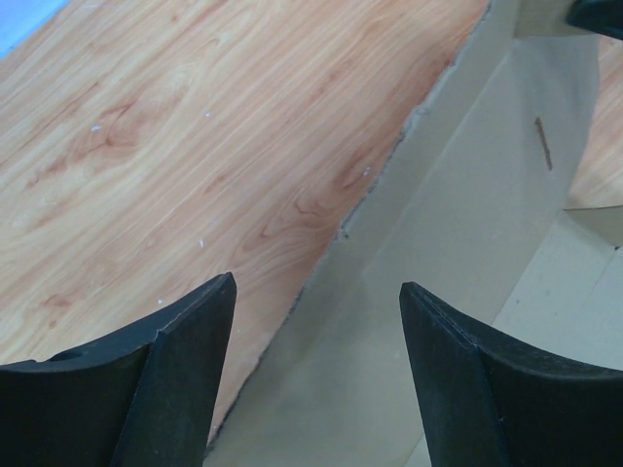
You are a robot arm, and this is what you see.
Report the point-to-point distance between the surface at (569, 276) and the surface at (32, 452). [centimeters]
From the surface at (569, 276) to the surface at (32, 452) it is 37.2 centimeters.

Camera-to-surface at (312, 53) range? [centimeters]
The surface at (312, 53) has a depth from the camera of 37.2 centimeters.

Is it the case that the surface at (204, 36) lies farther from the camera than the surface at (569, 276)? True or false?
True

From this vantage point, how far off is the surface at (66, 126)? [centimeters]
The camera sees the surface at (66, 126) at a depth of 37.5 centimeters.

